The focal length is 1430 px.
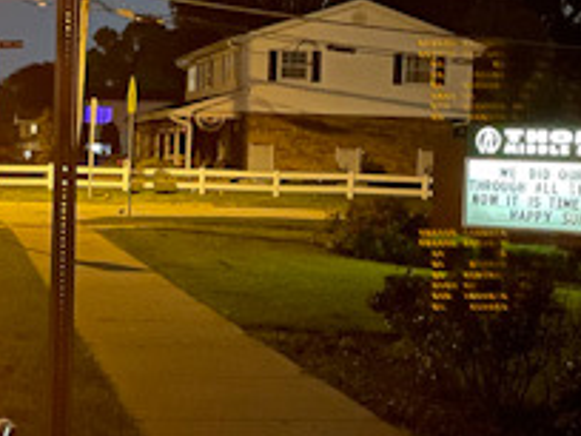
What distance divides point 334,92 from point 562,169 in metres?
38.9

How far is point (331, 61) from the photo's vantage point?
55.0 meters

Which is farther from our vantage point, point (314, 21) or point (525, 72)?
point (314, 21)

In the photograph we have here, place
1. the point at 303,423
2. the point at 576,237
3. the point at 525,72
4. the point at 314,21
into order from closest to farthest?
the point at 303,423 < the point at 576,237 < the point at 525,72 < the point at 314,21

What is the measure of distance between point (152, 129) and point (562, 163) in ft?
193

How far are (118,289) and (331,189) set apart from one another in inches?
1267

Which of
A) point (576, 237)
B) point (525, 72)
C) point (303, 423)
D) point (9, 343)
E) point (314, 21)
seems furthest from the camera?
point (314, 21)

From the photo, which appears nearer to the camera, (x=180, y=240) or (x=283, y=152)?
(x=180, y=240)

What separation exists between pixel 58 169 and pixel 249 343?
7.11m

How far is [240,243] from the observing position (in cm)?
2576

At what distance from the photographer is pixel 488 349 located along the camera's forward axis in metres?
9.71

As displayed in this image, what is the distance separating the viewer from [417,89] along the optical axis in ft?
183

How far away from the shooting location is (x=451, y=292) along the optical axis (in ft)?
39.6

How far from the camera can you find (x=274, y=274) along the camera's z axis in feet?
64.7

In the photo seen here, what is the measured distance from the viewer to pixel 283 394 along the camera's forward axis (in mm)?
10156

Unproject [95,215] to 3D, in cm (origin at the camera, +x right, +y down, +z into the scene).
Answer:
(-470, -6, 3428)

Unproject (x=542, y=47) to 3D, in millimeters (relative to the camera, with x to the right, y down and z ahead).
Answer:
(9415, -6486, 55867)

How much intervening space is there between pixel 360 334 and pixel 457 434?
4510 millimetres

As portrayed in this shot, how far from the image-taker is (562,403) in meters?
8.40

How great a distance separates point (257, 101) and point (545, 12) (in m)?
28.8

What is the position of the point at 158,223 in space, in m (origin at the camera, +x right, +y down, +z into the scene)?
(-2.87, 0.13, 30.99)

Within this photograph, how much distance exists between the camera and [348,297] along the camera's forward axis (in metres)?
16.9
